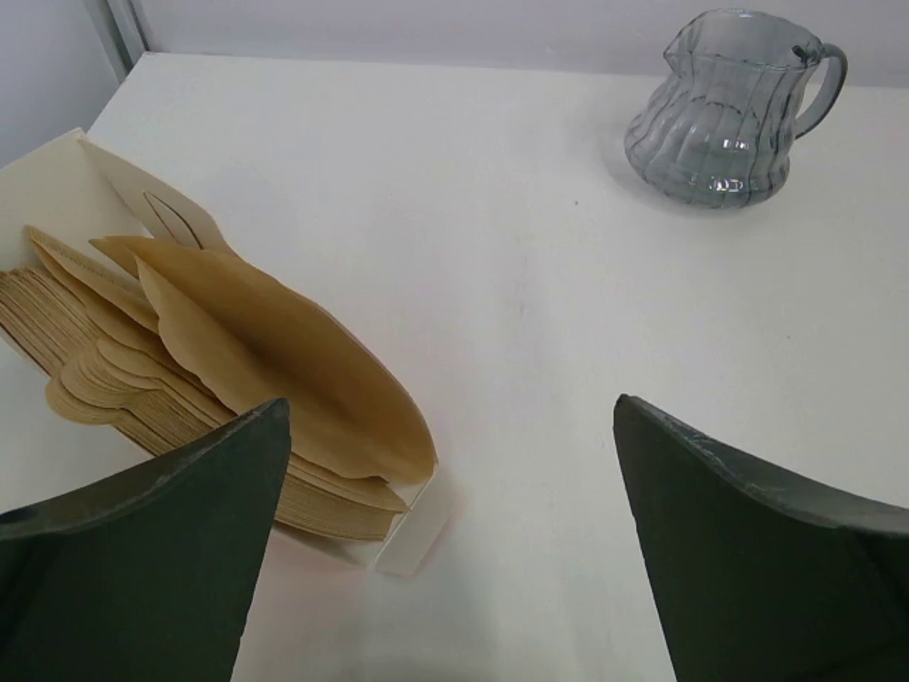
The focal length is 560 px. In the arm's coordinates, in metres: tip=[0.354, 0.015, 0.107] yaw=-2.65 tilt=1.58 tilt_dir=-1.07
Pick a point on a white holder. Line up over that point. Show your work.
White holder: pixel (405, 533)
Spot straight below the gripper: (446, 546)
Error right in the image ~ -0.017 m
Error up in the image ~ 0.004 m
Image right, in the arm's axes = (cos(yaw), sin(yaw)) = (cos(-2.65), sin(-2.65)) = (-0.882, -0.472)
Image up, in the arm's axes = (-sin(yaw), cos(yaw)) = (0.472, -0.882)
Move = error right * image right + error up * image up = -0.017 * (-0.882, -0.472) + 0.004 * (0.472, -0.882) = (0.017, 0.004) m
New position = tip + move = (0.354, 0.015) + (0.017, 0.004) = (0.371, 0.019) m
Length of the move = sqrt(0.017**2 + 0.004**2) = 0.017 m
Lined up to begin with (within 0.02 m)? 0.017 < 0.02, so yes
